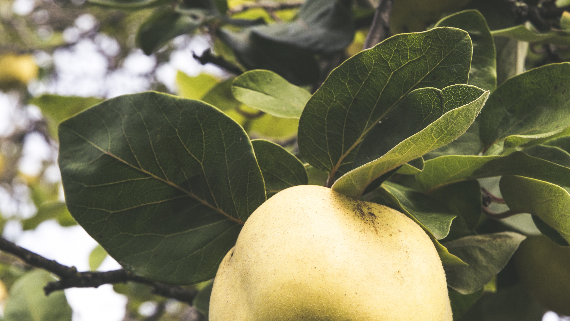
Operator: What's the grasp width for the green leaf located at (161,186), in inches? Answer in a sentence.
Robot: It's about 2.7in across.
Operator: Length of the straight line joining the green leaf located at (161,186) and the large quince fruit located at (330,317), in inches? Tell me briefly.
Robot: Around 4.1in, point to point.
Operator: From where the camera stands, is the green leaf located at (161,186) or the large quince fruit located at (330,317) closer? Answer in a sentence.
Robot: The large quince fruit is in front.
